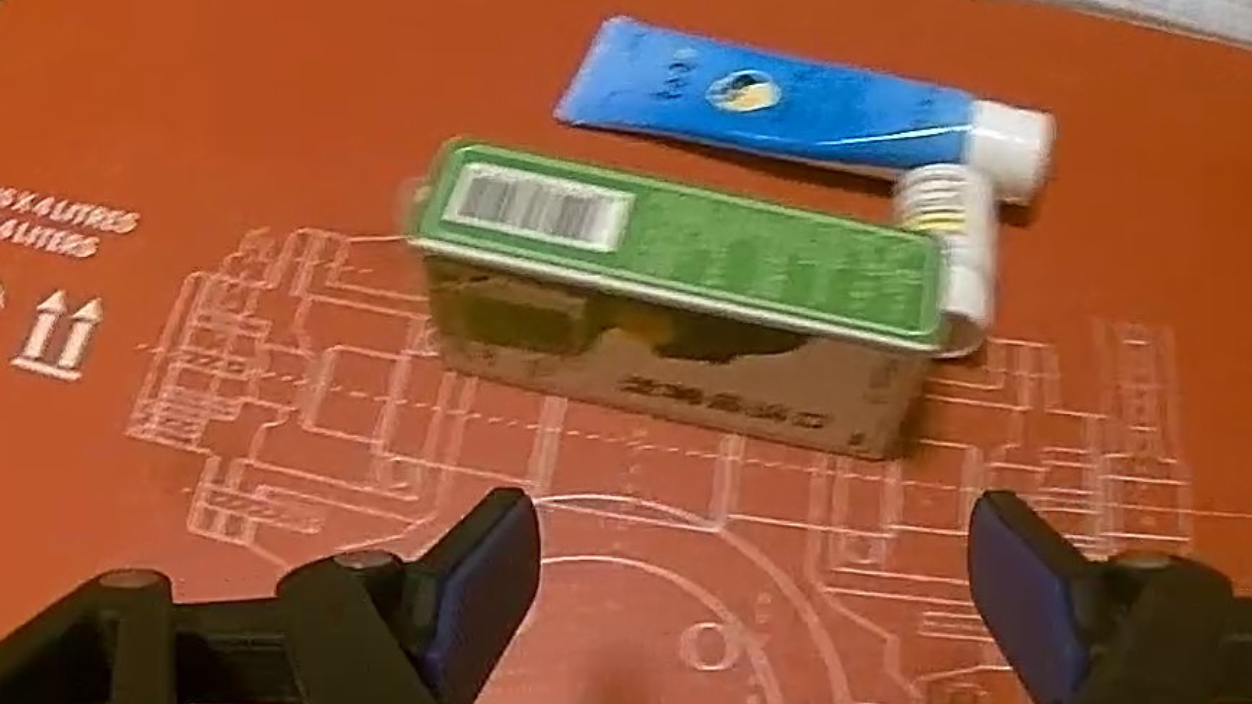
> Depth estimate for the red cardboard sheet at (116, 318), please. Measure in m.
0.260 metres
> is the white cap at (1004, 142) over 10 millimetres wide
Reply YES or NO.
YES
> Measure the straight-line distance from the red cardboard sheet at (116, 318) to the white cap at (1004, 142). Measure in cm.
25.3 centimetres
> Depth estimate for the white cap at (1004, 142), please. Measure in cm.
29.4 centimetres
